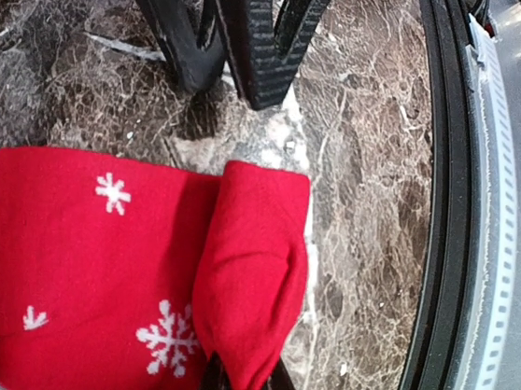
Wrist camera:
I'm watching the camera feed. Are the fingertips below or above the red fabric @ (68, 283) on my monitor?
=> The fingertips appear below the red fabric @ (68, 283) in the shot.
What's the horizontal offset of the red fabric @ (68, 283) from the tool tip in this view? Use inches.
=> About 2 in to the left, I think.
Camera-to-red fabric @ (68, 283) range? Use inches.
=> That's 3 in.
